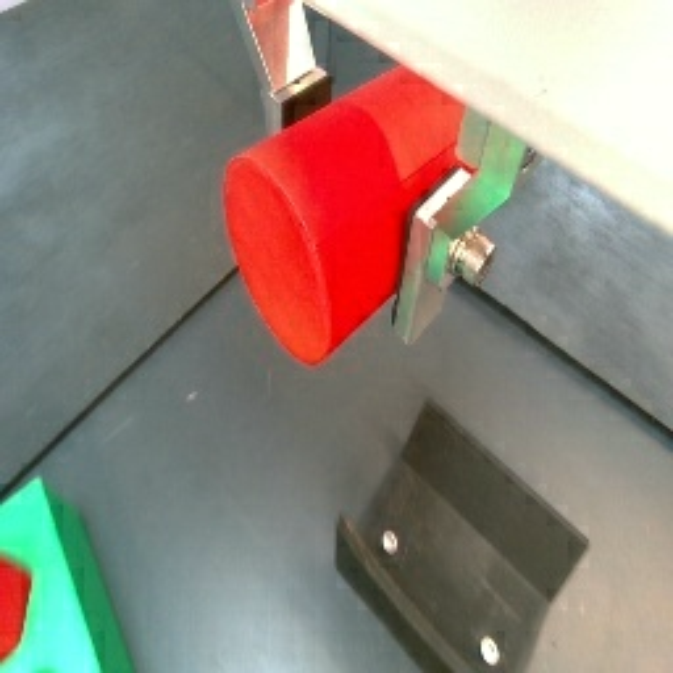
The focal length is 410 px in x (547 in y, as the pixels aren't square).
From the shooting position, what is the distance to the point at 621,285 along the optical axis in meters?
0.328

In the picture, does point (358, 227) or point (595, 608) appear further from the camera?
point (595, 608)

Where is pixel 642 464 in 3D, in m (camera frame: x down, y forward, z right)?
(0.072, 0.313, 0.242)

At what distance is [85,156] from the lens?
1.057 feet

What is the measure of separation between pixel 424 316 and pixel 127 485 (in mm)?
269

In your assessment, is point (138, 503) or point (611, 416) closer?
point (138, 503)

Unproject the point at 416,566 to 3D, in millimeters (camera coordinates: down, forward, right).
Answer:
(115, 276, 59)

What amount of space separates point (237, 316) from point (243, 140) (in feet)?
0.421

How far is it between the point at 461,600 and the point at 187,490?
201mm

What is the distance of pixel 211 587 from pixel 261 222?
225 millimetres

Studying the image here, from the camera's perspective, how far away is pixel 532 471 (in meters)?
0.312

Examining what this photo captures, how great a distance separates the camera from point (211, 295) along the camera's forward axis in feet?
1.278

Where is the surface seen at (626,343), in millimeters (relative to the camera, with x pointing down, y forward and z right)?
(2, 328, 240)

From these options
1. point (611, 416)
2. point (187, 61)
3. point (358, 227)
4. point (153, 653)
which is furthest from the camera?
point (187, 61)

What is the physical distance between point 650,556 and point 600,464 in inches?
2.08

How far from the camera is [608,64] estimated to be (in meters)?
0.061

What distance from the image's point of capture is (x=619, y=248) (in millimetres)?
328

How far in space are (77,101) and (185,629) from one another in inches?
11.98

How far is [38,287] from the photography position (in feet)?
1.012

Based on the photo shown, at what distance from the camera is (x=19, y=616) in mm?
221

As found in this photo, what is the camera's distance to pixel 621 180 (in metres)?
0.062

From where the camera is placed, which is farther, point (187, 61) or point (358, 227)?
point (187, 61)

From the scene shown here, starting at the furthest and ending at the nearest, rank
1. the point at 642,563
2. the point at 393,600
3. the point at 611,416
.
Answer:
1. the point at 611,416
2. the point at 642,563
3. the point at 393,600
